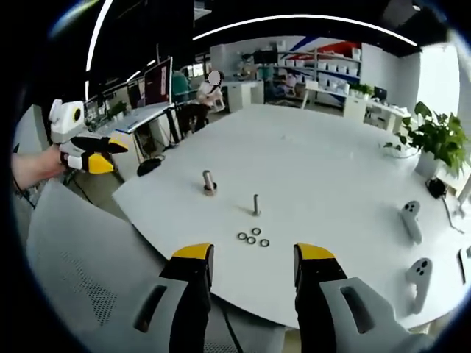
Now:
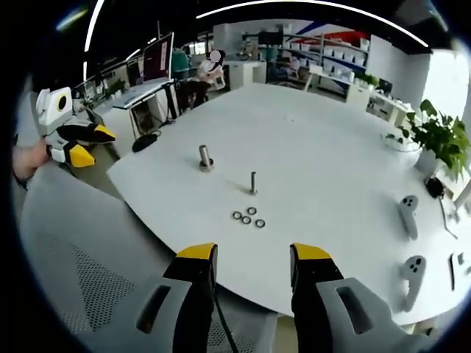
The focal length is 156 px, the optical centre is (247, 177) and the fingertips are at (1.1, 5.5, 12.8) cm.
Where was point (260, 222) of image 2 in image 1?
[265, 242]
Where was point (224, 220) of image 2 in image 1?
[230, 241]
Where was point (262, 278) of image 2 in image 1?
[267, 294]
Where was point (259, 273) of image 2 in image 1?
[264, 289]
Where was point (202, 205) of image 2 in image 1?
[208, 227]
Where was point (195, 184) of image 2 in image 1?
[199, 208]
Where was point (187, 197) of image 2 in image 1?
[192, 220]
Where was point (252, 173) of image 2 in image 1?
[255, 196]
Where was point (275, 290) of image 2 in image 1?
[280, 305]
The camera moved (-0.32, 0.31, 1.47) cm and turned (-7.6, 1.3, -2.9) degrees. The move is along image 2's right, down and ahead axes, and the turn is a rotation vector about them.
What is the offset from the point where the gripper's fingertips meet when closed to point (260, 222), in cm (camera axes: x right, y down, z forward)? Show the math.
Match in image 1: (265, 242)
Lens distortion: small
Without the rotation = (265, 242) rotated by (7.6, -1.3, 2.9) degrees = (258, 219)
Disparity in y = 219 − 222 = -3 px, too small to triangulate
Estimated depth ≈ 28.3 cm
Right of the camera ≈ 2.5 cm
Down from the camera ≈ 8.5 cm
Offset = (right, down, depth) − fingertips = (2.5, 8.5, 28.3) − (1.1, 5.5, 12.8) = (1.4, 3.0, 15.5) cm
Would closing now pinch that exact spot? no
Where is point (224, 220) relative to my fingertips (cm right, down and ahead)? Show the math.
Match in image 1: (230, 241)
Lens distortion: small
Without the rotation = (230, 241) rotated by (7.6, -1.3, 2.9) degrees = (225, 217)
Disparity in y = 217 − 220 = -3 px, too small to triangulate
Estimated depth ≈ 28.6 cm
Right of the camera ≈ -4.3 cm
Down from the camera ≈ 8.3 cm
Offset = (right, down, depth) − fingertips = (-4.3, 8.3, 28.6) − (1.1, 5.5, 12.8) = (-5.4, 2.8, 15.8) cm
Would closing now pinch that exact spot? no
